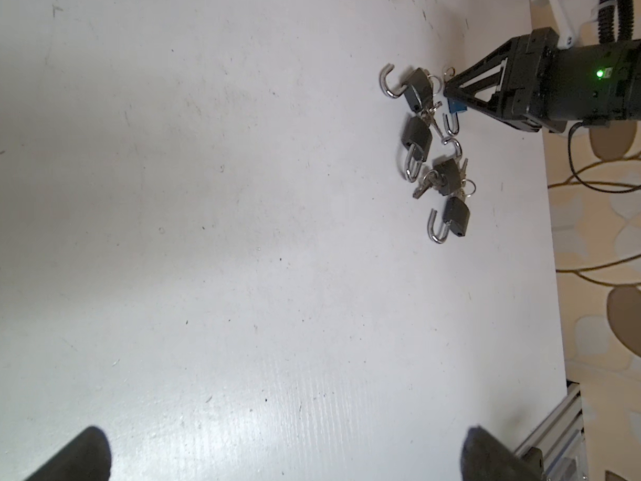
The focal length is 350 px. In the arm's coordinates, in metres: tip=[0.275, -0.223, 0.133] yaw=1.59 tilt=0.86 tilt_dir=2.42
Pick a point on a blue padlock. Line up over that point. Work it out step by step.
Blue padlock: at (456, 108)
Where the gripper would land: (145, 375)
Gap right in the picture ≈ 0.320 m
Gap up in the picture ≈ 0.234 m
Picture right, in the arm's axes = (cos(yaw), sin(yaw)) = (cos(1.59), sin(1.59)) = (-0.019, 1.000)
Picture up, in the arm's axes = (-sin(yaw), cos(yaw)) = (-1.000, -0.019)
Move = gap right * picture right + gap up * picture up = 0.320 * (-0.019, 1.000) + 0.234 * (-1.000, -0.019) = (-0.240, 0.316) m
New position = tip + move = (0.275, -0.223) + (-0.240, 0.316) = (0.035, 0.093) m
Length of the move = sqrt((-0.240)^2 + 0.316^2) = 0.397 m
Lined up before the move (within 0.02 m)? 0.397 >= 0.02, so no
